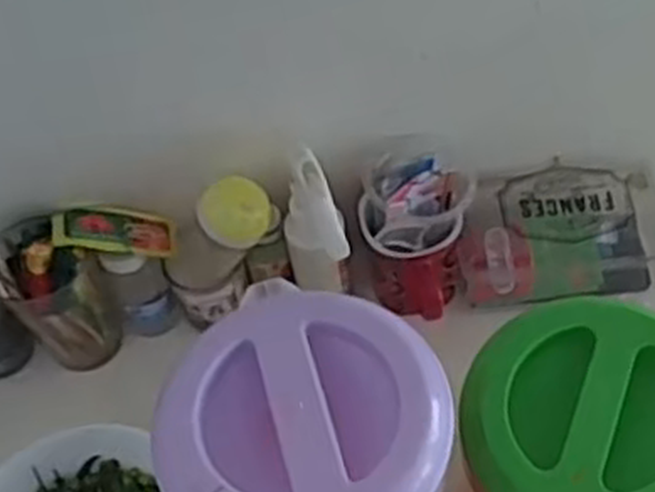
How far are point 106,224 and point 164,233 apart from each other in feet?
0.119

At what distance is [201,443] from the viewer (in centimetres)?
40.6

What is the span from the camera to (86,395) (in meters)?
0.695

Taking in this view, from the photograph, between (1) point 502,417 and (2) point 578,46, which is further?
(2) point 578,46

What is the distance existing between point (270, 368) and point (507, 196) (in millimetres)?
289

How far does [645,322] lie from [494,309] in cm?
18.9

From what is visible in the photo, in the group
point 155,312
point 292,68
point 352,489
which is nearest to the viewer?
point 352,489

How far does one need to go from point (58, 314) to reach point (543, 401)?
32.8 centimetres

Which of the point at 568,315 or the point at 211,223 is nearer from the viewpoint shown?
the point at 568,315

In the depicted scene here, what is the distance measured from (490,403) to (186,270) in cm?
24.8

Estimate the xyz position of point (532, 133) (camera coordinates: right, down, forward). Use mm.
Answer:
(158, -85, 732)

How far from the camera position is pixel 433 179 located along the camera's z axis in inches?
24.54

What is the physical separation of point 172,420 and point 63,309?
0.244 metres

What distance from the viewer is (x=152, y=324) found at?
682 millimetres

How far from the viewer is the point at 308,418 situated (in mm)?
409

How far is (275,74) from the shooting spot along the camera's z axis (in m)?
0.762

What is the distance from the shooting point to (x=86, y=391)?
27.38 inches

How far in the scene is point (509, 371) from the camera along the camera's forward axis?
493 millimetres

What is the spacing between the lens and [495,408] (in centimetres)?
48.2

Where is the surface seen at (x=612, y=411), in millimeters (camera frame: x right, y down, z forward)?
(144, 84, 473)

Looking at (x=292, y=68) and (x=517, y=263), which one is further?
(x=292, y=68)

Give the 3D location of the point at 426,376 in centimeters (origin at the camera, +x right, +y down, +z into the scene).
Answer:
(4.3, 5.7, 41.3)

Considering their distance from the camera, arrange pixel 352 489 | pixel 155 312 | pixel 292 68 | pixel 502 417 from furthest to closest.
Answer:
1. pixel 292 68
2. pixel 155 312
3. pixel 502 417
4. pixel 352 489
